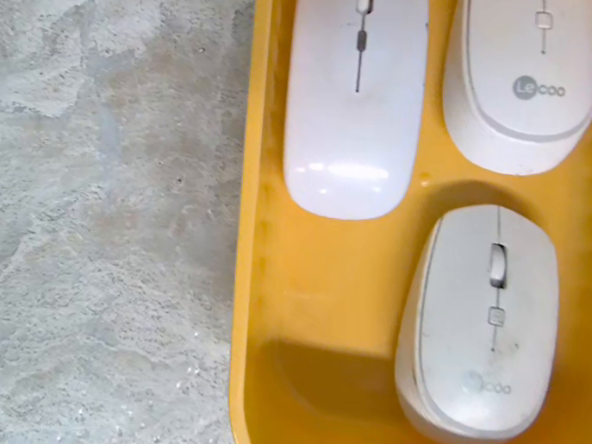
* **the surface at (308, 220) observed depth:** 27.3 cm
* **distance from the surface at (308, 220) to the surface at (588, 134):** 13.1 cm
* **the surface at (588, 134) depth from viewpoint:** 27.7 cm
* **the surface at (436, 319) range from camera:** 26.1 cm
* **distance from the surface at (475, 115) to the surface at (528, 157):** 2.9 cm
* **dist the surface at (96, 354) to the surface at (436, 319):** 15.6 cm
